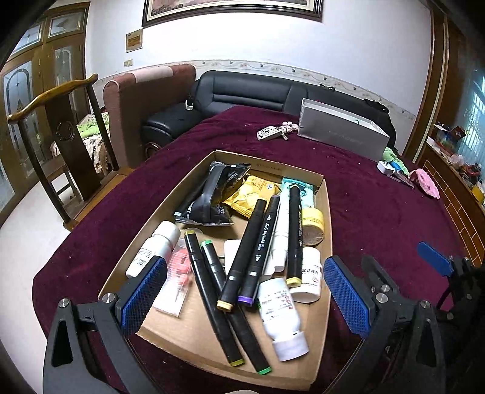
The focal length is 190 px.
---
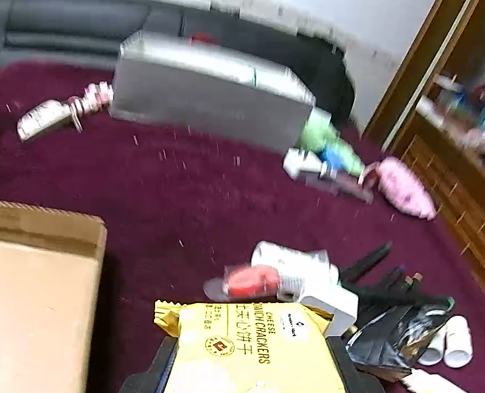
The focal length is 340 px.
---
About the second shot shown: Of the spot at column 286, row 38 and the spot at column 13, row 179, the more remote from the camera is the spot at column 286, row 38.
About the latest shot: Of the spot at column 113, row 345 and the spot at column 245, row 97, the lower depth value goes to the spot at column 113, row 345.
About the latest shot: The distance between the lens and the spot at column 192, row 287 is 27.0 centimeters.
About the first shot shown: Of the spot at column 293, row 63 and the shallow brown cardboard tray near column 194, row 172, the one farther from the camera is the spot at column 293, row 63.
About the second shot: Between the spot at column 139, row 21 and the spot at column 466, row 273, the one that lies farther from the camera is the spot at column 139, row 21.
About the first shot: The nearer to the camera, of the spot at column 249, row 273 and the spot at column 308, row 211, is the spot at column 249, row 273.
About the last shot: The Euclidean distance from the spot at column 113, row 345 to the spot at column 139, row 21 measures 137.9 centimeters.
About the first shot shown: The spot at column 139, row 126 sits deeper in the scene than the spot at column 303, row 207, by 85.8 centimeters.
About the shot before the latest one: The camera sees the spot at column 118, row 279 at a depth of 14.3 centimeters.
